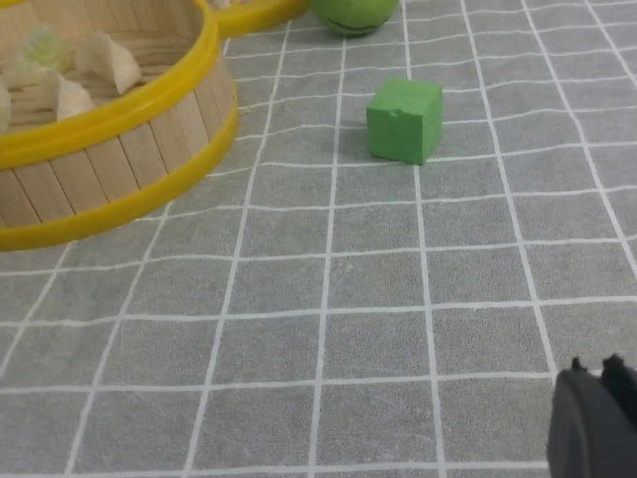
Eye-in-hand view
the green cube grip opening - 2 inches.
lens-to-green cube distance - 14 inches.
